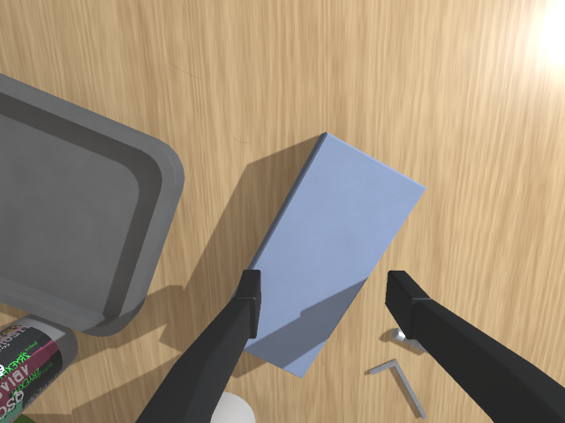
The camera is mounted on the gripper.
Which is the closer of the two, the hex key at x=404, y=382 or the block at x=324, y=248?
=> The block, by the look of it.
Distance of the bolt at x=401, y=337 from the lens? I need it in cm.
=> The depth is 19.8 centimeters.
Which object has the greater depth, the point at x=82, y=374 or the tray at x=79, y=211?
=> The point at x=82, y=374 is further.
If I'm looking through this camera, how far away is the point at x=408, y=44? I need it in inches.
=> Roughly 6.6 inches from the viewpoint.
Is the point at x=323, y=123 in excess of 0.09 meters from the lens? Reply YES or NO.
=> YES.
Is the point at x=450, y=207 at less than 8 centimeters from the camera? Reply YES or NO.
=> NO.
